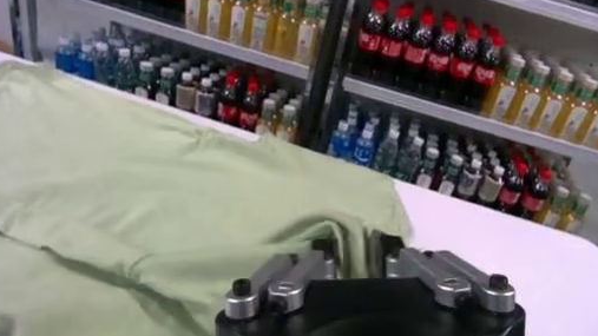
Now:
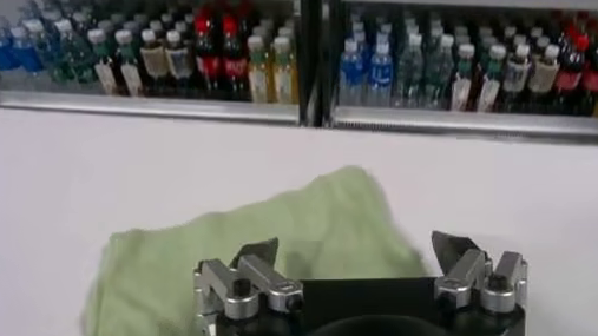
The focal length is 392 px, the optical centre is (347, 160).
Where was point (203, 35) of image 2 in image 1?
[230, 88]
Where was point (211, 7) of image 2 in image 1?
[242, 70]
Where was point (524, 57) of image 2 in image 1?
[476, 169]
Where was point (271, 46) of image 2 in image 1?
[280, 111]
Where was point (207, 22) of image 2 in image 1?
[235, 79]
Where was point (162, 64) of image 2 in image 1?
[190, 100]
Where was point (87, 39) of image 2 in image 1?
[138, 66]
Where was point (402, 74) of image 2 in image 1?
[379, 159]
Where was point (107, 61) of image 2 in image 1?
[147, 87]
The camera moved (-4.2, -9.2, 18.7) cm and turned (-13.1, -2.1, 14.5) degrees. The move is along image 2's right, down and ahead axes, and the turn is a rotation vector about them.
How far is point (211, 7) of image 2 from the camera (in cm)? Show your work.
Match in image 1: (242, 70)
Lens distortion: small
Without the rotation = (242, 70) rotated by (13.1, 2.1, -14.5) degrees = (218, 2)
Shift in x = 218 − 211 = 7 px, too small to triangulate
Estimated depth ≈ 109.9 cm
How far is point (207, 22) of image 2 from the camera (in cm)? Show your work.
Match in image 1: (235, 79)
Lens distortion: small
Without the rotation = (235, 79) rotated by (13.1, 2.1, -14.5) degrees = (214, 13)
Shift in y = 13 − 22 = -9 px, too small to triangulate
Estimated depth ≈ 103.0 cm
